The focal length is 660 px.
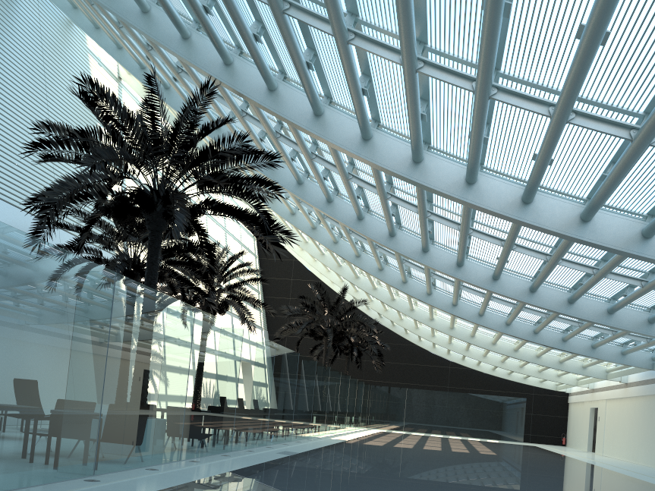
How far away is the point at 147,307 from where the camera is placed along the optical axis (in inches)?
379

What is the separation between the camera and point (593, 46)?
6.54 meters

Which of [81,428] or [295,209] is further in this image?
[295,209]

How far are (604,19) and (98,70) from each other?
22370 millimetres

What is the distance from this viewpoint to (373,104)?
1118cm

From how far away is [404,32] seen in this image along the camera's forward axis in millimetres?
7791

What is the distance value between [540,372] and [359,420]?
9804 millimetres

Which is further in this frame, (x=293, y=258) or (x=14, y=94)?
(x=293, y=258)

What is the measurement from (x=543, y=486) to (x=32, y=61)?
18397 mm

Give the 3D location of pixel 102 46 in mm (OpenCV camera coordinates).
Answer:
(-6386, -5534, 20261)

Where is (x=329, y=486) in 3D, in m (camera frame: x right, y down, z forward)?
(0.02, 3.57, 9.44)

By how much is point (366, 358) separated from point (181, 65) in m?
28.2

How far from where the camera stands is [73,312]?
774 cm

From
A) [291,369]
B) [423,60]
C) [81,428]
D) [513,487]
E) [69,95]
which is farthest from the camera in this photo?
[69,95]

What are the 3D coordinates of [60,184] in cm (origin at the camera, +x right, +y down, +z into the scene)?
(-437, -97, 1125)

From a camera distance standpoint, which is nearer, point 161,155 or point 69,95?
point 161,155

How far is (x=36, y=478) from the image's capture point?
6941mm

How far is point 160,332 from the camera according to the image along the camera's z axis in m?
10.1

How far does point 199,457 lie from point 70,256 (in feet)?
17.9

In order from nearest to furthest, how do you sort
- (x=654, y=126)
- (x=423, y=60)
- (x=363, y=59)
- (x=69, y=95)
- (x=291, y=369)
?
(x=654, y=126), (x=423, y=60), (x=363, y=59), (x=291, y=369), (x=69, y=95)

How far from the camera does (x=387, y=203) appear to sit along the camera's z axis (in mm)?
14915

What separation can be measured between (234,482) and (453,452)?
14228 millimetres

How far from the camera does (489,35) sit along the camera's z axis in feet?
23.2
